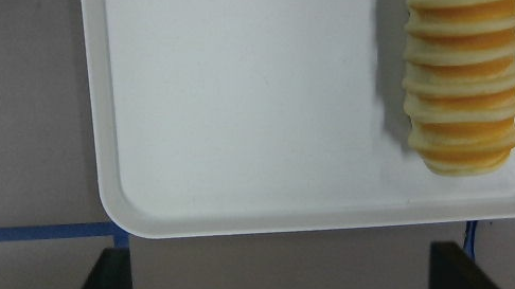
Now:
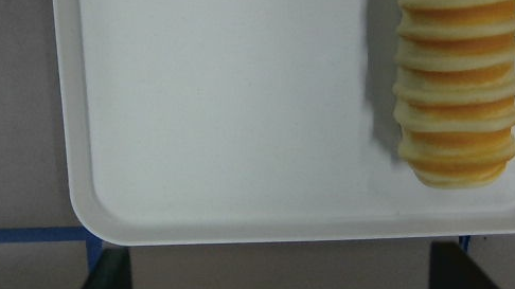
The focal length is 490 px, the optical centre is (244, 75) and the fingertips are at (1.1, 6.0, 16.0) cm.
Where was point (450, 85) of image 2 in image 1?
[457, 78]
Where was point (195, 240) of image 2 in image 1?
[217, 232]
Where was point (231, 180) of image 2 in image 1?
[250, 173]
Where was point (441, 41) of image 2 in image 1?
[447, 38]
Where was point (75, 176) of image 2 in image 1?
[104, 173]
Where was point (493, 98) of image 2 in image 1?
[497, 90]
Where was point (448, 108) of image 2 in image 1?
[456, 100]
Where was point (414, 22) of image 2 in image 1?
[422, 20]
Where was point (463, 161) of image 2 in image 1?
[470, 150]
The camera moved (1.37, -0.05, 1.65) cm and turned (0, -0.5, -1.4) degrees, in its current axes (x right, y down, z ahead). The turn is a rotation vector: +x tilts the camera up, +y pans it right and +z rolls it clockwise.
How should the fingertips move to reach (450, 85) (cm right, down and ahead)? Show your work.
Match in image 1: (457, 78)
Lens distortion: small
With the camera's turn undone = (457, 78) rotated by (0, 0.5, 1.4) degrees = (462, 83)
Shift in x = 462 − 450 = 12 px
Pixels from centre = 462 − 244 = 218 px
Depth = (focal length × move right − pixels from centre × move ahead) ÷ shift = (490 × 1.37 − 218 × 1.65) ÷ 12 = (671.3 − 359.7) ÷ 12 = 311.6 ÷ 12 = 26.0 cm
Right of the camera = (x − centre x) × depth ÷ focal length = (450 − 244) × 26.0 ÷ 490 = 10.9 cm
Down from the camera = (y − centre y) × depth ÷ focal length = (85 − 75) × 26.0 ÷ 490 = 0.5 cm
Offset = (right, down, depth) − fingertips = (10.9, 0.5, 26.0) − (1.1, 6.0, 16.0) = (9.8, -5.5, 10.0) cm
Between the fingers? no
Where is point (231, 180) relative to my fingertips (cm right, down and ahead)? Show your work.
Match in image 1: (250, 173)
Lens distortion: small
With the camera's turn undone = (250, 173) rotated by (0, 0.5, 1.4) degrees = (252, 173)
Shift in x = 252 − 231 = 21 px
Pixels from centre = 252 − 244 = 8 px
Depth = (focal length × move right − pixels from centre × move ahead) ÷ shift = (490 × 1.37 − 8 × 1.65) ÷ 21 = (671.3 − 13.2) ÷ 21 = 658.1 ÷ 21 = 31.3 cm
Right of the camera = (x − centre x) × depth ÷ focal length = (231 − 244) × 31.3 ÷ 490 = -0.8 cm
Down from the camera = (y − centre y) × depth ÷ focal length = (180 − 75) × 31.3 ÷ 490 = 6.7 cm
Offset = (right, down, depth) − fingertips = (-0.8, 6.7, 31.3) − (1.1, 6.0, 16.0) = (-1.9, 0.7, 15.3) cm
Between the fingers? no
